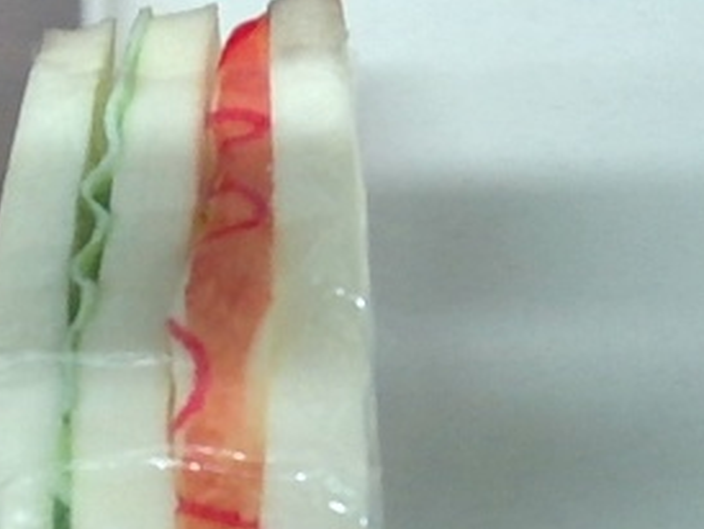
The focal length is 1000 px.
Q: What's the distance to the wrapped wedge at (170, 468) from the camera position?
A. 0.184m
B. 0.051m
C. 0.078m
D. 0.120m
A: D
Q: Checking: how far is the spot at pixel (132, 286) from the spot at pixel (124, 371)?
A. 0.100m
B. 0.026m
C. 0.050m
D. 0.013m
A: D
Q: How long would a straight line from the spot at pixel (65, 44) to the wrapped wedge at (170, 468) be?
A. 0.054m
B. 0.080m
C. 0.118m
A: B
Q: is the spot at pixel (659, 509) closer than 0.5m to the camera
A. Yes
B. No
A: A
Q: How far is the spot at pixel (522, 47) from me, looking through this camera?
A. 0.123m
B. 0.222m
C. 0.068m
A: B
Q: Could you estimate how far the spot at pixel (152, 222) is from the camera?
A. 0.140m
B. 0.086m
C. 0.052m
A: A
